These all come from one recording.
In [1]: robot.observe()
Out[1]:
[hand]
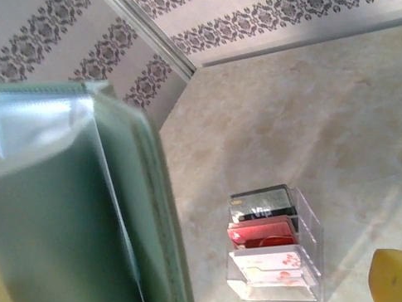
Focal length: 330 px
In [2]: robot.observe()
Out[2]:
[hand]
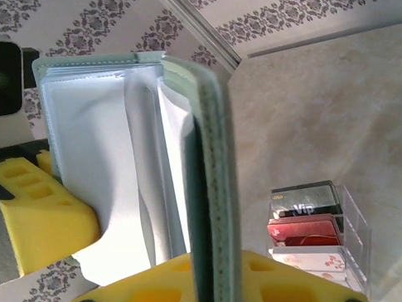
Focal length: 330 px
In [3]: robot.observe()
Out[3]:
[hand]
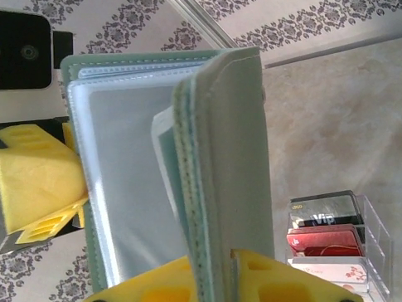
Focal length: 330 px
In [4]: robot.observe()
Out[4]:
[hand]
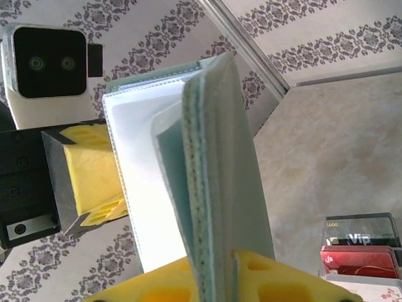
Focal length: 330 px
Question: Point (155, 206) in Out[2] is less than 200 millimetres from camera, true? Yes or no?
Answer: Yes

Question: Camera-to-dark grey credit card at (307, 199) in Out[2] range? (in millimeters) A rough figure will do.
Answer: Around 374 millimetres.

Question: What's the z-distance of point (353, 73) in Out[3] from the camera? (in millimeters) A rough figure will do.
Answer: 582 millimetres, roughly.

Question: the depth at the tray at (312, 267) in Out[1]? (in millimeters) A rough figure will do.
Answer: Approximately 358 millimetres.

